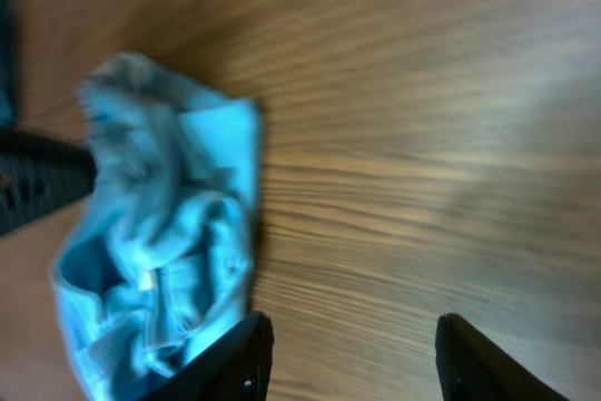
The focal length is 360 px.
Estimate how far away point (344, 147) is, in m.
0.208
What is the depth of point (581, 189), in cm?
15.6
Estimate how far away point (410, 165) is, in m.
0.191
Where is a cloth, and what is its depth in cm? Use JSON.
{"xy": [151, 271], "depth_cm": 23.5}
